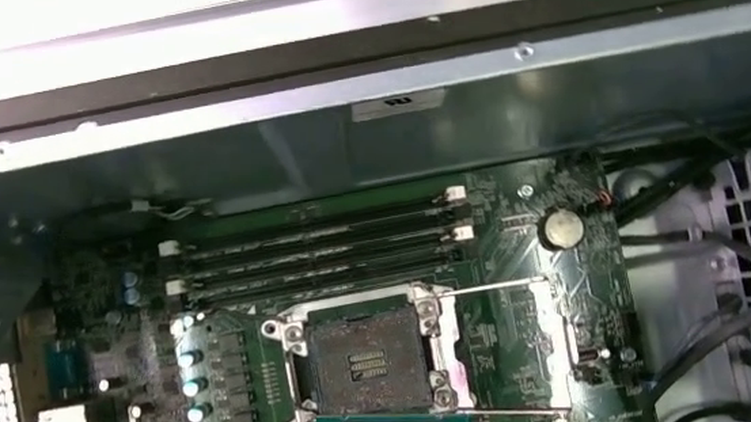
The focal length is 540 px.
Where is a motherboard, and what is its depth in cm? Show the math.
Location: (461, 293)
Opposite edges: (57, 407), (640, 348)
Size in the image = √((640 − 57)² + (407 − 348)²) = 586 px
True size ≈ 29.4 cm
Distance = focal length × true size ÷ size in the image = 540 × 29.4 ÷ 586 = 27.1 cm
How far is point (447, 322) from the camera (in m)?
0.277
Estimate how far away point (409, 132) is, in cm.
20.9
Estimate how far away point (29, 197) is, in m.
0.196
